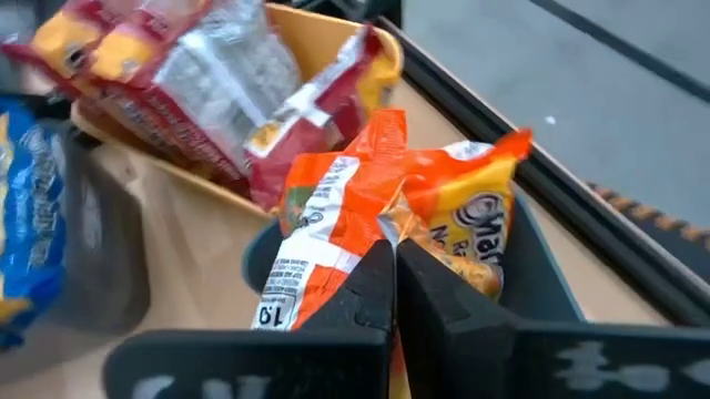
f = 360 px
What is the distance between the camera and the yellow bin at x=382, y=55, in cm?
Looks like 20.1 cm.

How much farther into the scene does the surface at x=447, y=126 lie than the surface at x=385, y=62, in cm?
Just about 9.5 cm.

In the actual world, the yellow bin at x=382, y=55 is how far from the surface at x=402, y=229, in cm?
12.2 cm

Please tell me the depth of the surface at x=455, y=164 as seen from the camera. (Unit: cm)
It's 16.8 cm away.

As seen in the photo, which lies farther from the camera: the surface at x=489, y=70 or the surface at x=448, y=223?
The surface at x=489, y=70 lies farther out.

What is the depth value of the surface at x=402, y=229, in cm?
Its depth is about 11.9 cm.

